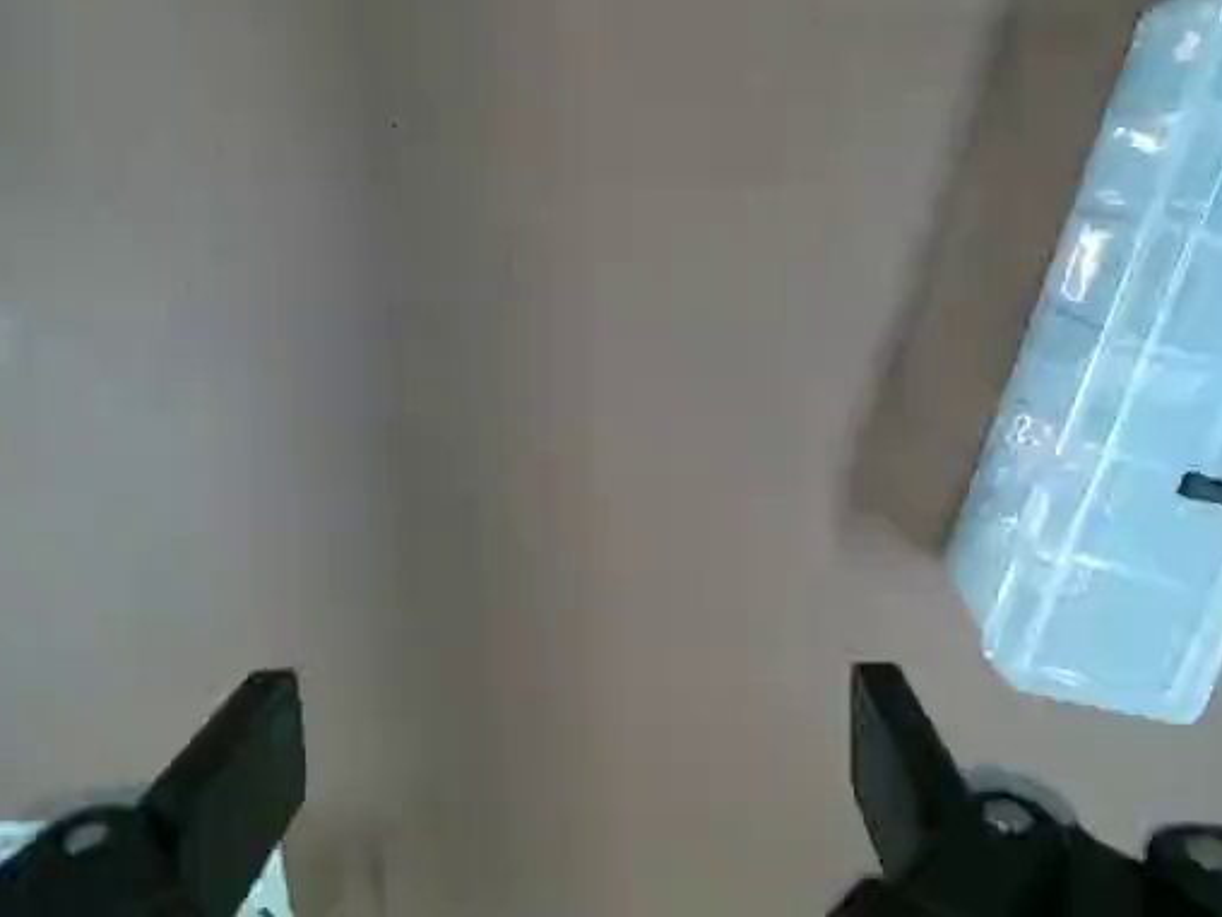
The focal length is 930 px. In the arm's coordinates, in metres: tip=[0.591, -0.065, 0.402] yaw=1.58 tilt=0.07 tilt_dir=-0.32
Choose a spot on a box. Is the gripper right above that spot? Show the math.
Box: at (1194, 328)
Spot straight below the gripper: (639, 313)
Error right in the image ≈ 0.278 m
Error up in the image ≈ 0.003 m
Image right, in the arm's axes = (cos(yaw), sin(yaw)) = (cos(1.58), sin(1.58)) = (-0.009, 1.000)
Image up, in the arm's axes = (-sin(yaw), cos(yaw)) = (-1.000, -0.009)
Move = error right × image right + error up × image up = 0.278 × (-0.009, 1.000) + 0.003 × (-1.000, -0.009) = (-0.006, 0.278) m
New position = tip + move = (0.591, -0.065) + (-0.006, 0.278) = (0.585, 0.213) m
Length of the move = √((-0.006)² + 0.278²) = 0.278 m
Lined up (within 0.02 m)? 0.278 ≥ 0.02, so no
